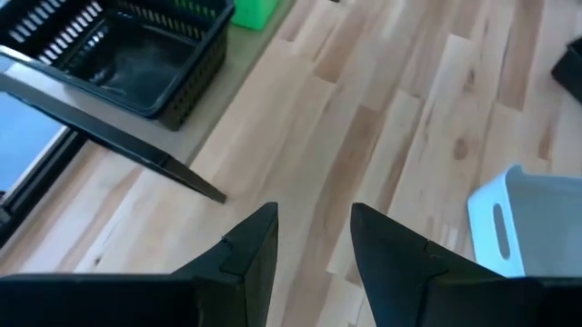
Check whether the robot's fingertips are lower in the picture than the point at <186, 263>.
No.

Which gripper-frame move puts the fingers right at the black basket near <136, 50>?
The fingertips will meet the black basket near <136, 50> after a gripper-frame move of 15.7 centimetres left, 6.4 centimetres up and 19.6 centimetres forward.

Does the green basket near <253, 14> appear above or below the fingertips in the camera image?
In the camera image, the green basket near <253, 14> is above the fingertips.

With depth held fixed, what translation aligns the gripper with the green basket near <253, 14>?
Getting the TCP in line with the green basket near <253, 14> takes 4.7 centimetres left and 9.4 centimetres up.

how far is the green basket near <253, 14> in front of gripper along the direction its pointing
Along where the gripper points, the separation between its tips and the green basket near <253, 14> is 20.3 centimetres.

